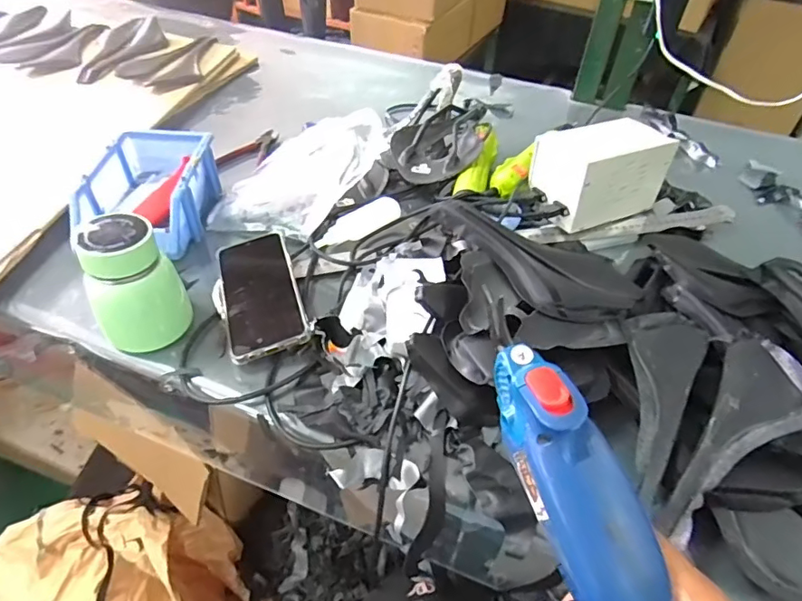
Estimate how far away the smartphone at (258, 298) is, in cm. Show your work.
Edge pixels: (241, 242), (274, 353)
Actual size parallel to the image plane ≈ 12.0 cm
Size in the image = √((274 − 241)² + (353 − 242)²) = 116 px
Focal length ≈ 530 px
Depth = focal length × actual size ÷ size in the image = 530 × 12.0 ÷ 116 = 54.8 cm
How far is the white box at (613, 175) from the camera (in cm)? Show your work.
Edge pixels: (528, 174), (667, 173)
Actual size parallel to the image plane ≈ 17.3 cm
Size in the image = √((667 − 528)² + (174 − 173)²) = 139 px
Depth = focal length × actual size ÷ size in the image = 530 × 17.3 ÷ 139 = 66.0 cm
